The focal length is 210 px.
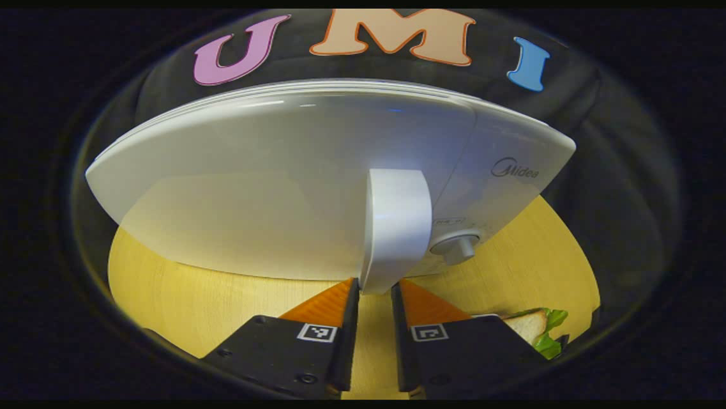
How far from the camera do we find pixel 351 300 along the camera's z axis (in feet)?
0.37

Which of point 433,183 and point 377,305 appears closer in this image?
point 433,183

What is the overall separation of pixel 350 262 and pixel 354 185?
0.10 meters

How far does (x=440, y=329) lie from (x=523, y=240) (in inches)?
14.19

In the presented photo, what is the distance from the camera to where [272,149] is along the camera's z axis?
7.4 centimetres

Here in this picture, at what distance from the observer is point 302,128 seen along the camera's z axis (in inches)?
2.66

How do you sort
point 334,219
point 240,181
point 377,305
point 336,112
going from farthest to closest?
1. point 377,305
2. point 334,219
3. point 240,181
4. point 336,112

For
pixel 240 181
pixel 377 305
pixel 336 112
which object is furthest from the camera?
pixel 377 305

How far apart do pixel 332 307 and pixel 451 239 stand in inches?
3.63

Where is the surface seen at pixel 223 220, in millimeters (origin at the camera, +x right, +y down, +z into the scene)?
(-91, 11, 110)

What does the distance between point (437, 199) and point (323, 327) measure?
3.55 inches

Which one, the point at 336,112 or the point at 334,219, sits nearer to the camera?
the point at 336,112

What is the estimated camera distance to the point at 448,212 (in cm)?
10.9

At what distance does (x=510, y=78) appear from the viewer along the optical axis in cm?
32.0

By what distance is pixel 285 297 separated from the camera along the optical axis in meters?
0.20

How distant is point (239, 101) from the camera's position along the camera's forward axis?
5.8 cm

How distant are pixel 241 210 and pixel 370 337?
19.1cm

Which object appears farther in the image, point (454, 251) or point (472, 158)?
point (454, 251)

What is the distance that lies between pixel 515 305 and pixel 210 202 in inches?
15.19

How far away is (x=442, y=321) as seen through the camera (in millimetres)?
81

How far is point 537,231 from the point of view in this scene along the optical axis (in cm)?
31.8

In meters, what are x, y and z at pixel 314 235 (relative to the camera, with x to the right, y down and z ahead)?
(-0.031, 0.022, 0.125)

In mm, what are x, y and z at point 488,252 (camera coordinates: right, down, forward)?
(205, 88, 279)
